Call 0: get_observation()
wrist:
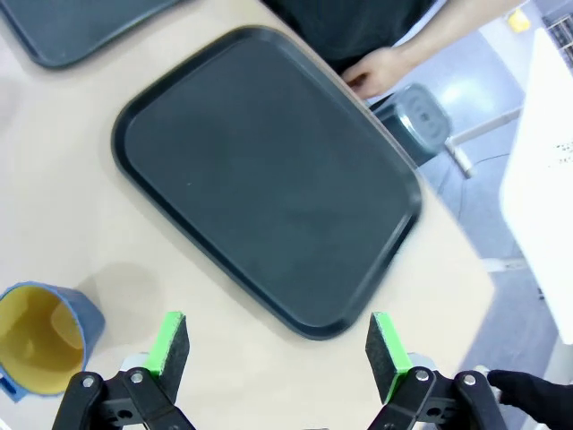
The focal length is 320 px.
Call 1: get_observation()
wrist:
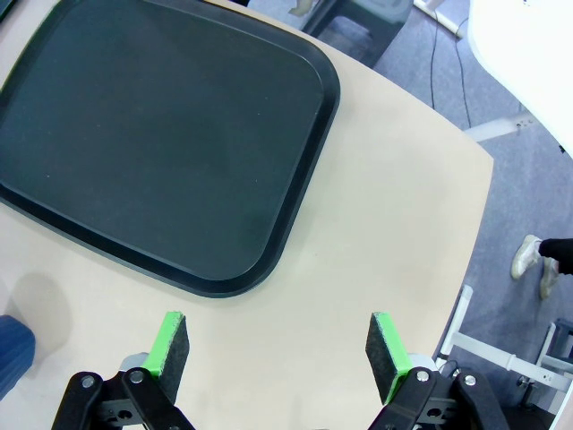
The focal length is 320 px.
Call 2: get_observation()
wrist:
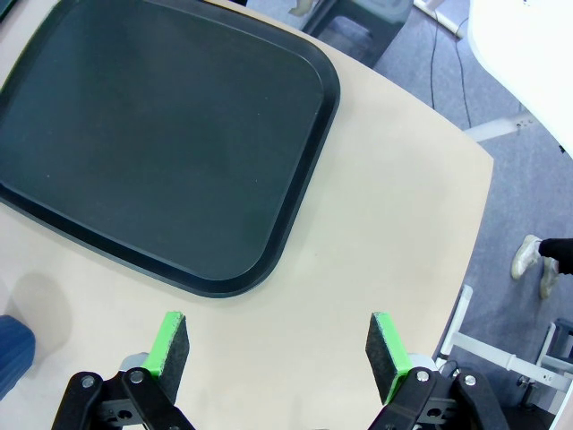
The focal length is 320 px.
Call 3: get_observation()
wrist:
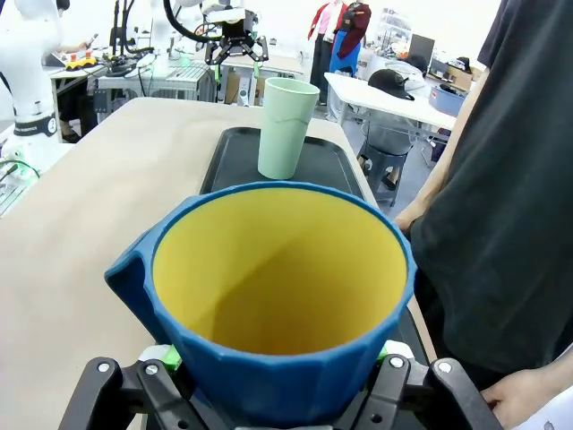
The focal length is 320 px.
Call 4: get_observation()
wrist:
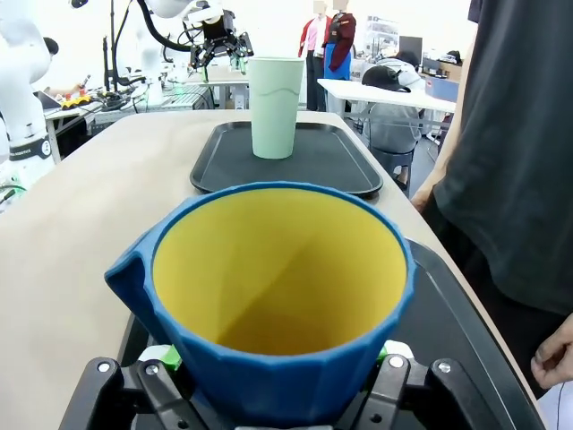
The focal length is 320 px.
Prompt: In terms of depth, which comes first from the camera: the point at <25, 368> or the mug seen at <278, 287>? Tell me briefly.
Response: The mug seen at <278, 287>, I think.

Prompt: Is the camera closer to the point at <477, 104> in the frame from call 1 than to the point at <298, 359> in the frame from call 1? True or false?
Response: False

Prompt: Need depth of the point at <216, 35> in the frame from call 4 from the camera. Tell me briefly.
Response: Somewhere near 0.649 m.

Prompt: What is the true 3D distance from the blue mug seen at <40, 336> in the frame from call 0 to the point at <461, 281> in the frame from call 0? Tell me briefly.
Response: That's roughly 0.547 m.

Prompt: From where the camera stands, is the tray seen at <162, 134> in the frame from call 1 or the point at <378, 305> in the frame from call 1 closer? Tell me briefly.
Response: the tray seen at <162, 134> in the frame from call 1

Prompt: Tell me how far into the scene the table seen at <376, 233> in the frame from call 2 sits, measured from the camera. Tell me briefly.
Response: Its depth is about 0.331 m.

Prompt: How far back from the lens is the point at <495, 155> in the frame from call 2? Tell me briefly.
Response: It's 1.430 m away.

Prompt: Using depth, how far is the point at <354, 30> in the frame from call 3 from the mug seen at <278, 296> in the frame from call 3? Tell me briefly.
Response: Around 3.662 m.

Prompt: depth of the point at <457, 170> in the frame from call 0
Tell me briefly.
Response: It's 1.768 m away.

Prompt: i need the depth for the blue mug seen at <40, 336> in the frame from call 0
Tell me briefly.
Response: Maybe 0.209 m.

